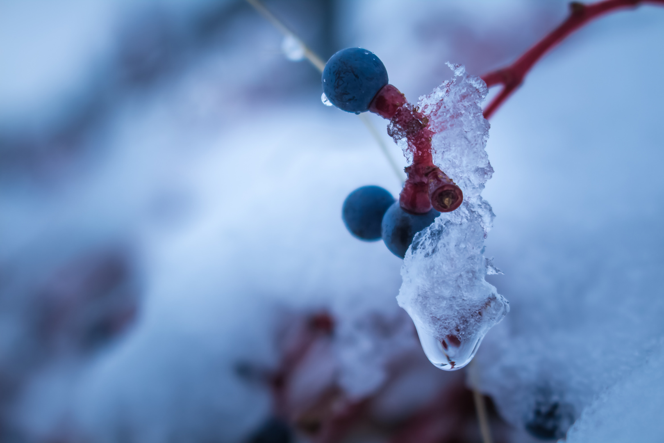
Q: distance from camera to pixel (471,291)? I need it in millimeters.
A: 48 mm.
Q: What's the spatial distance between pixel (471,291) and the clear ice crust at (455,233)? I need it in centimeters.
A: 0.7 cm.
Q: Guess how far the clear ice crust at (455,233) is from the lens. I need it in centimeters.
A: 4.6 cm.
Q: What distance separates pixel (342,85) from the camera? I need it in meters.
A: 0.047 m.
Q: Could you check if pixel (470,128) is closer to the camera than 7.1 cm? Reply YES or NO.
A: YES.
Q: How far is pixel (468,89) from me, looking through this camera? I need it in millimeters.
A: 46 mm.
